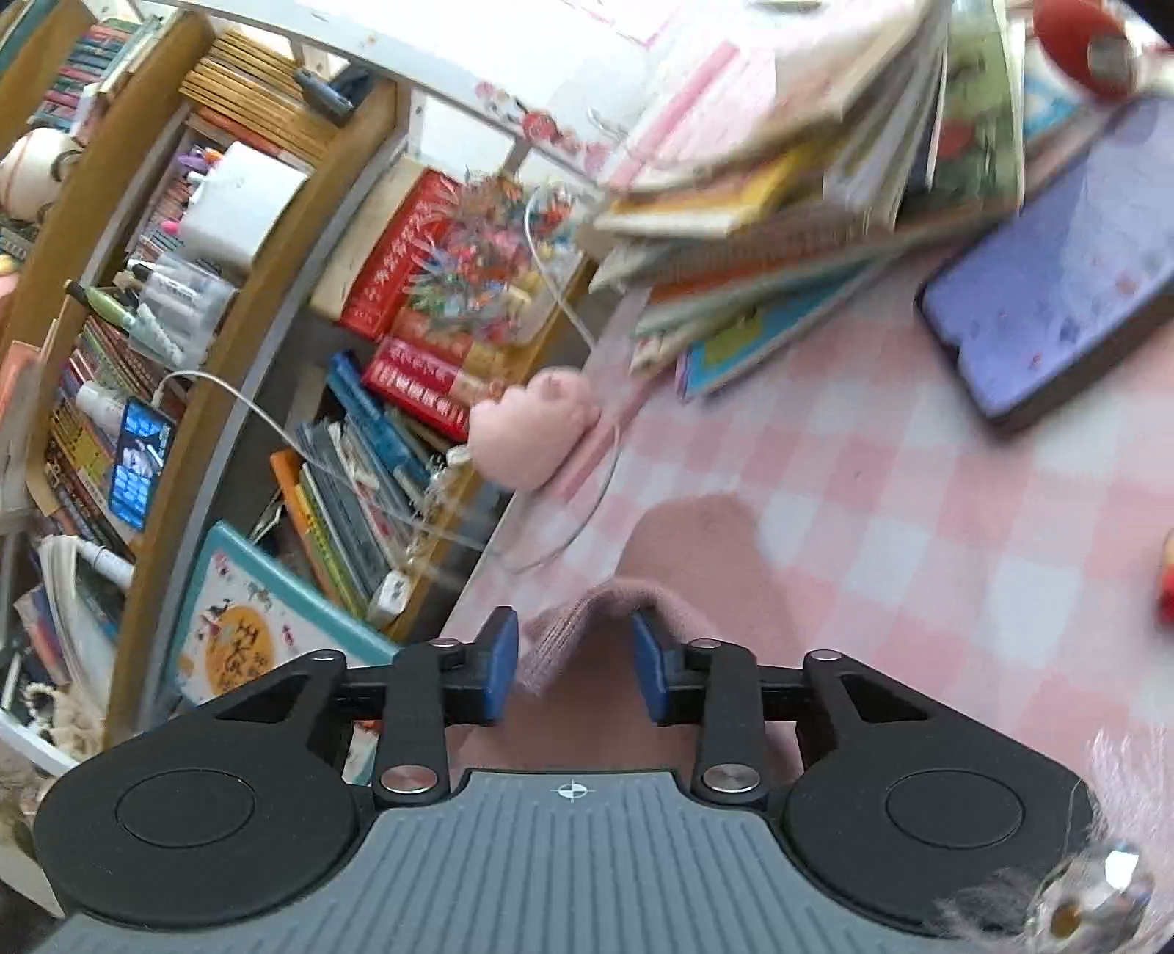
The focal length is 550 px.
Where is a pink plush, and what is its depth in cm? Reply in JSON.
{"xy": [523, 435], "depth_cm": 41.0}
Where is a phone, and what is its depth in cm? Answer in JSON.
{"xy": [144, 435], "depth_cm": 42.5}
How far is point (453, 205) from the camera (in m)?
0.515
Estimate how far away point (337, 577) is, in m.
0.565
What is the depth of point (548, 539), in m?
0.388
